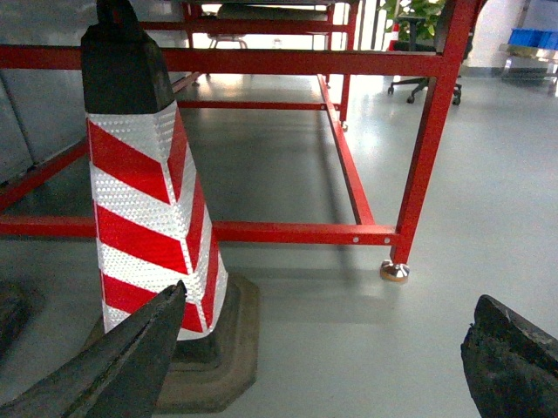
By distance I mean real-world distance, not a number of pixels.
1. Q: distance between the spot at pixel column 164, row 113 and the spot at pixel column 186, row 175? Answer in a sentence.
The real-world distance between the spot at pixel column 164, row 113 and the spot at pixel column 186, row 175 is approximately 11.1 cm.
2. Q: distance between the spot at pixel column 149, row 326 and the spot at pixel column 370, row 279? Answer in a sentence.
The real-world distance between the spot at pixel column 149, row 326 and the spot at pixel column 370, row 279 is approximately 93.5 cm.
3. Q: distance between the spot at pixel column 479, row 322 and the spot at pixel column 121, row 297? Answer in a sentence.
The real-world distance between the spot at pixel column 479, row 322 and the spot at pixel column 121, row 297 is approximately 62.7 cm.
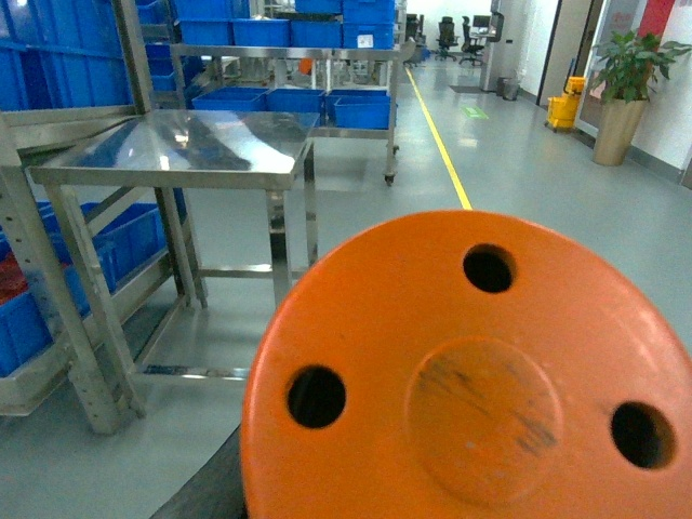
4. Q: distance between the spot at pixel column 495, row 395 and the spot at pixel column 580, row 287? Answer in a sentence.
The real-world distance between the spot at pixel column 495, row 395 and the spot at pixel column 580, row 287 is approximately 2.5 cm.
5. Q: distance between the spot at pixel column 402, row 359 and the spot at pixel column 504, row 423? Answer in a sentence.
The real-world distance between the spot at pixel column 402, row 359 and the spot at pixel column 504, row 423 is approximately 1.8 cm.
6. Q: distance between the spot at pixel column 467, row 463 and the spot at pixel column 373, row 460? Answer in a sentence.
The real-world distance between the spot at pixel column 467, row 463 and the spot at pixel column 373, row 460 is approximately 1.4 cm.
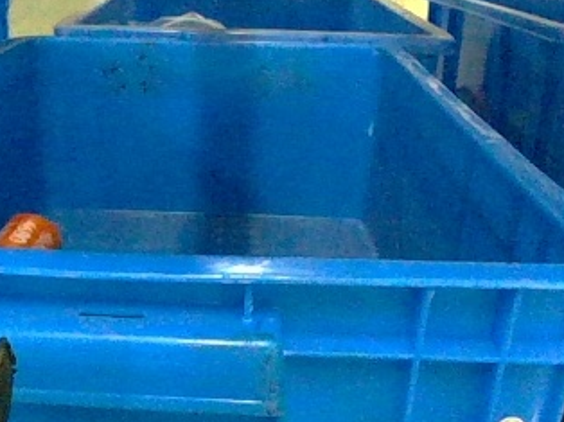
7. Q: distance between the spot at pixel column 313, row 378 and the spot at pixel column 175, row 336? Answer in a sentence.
The real-world distance between the spot at pixel column 313, row 378 and the spot at pixel column 175, row 336 is approximately 4.8 cm.
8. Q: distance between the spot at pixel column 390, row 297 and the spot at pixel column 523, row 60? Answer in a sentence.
The real-world distance between the spot at pixel column 390, row 297 and the spot at pixel column 523, row 60 is approximately 59.8 cm.
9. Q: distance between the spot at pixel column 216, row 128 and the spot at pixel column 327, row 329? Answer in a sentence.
The real-world distance between the spot at pixel column 216, row 128 and the spot at pixel column 327, row 329 is approximately 42.3 cm.
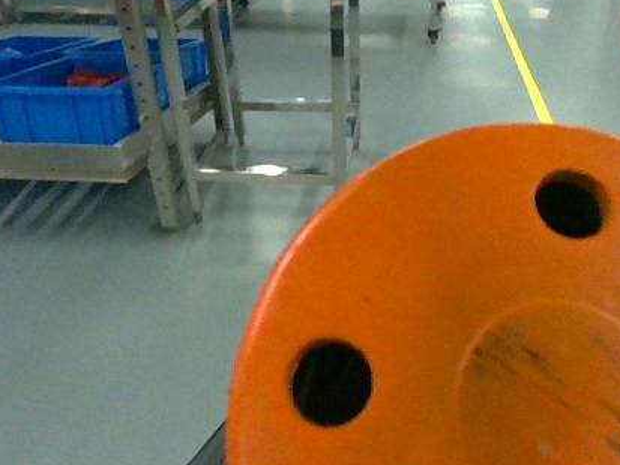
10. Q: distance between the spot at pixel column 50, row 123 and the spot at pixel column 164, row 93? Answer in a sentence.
The real-world distance between the spot at pixel column 50, row 123 and the spot at pixel column 164, row 93 is approximately 41.0 cm.
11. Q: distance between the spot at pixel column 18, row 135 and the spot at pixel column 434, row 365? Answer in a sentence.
The real-world distance between the spot at pixel column 18, row 135 and the spot at pixel column 434, row 365 is approximately 187.3 cm.
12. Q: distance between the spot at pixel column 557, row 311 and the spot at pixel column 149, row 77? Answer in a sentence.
The real-world distance between the spot at pixel column 557, row 311 and the spot at pixel column 149, row 77 is approximately 175.1 cm.
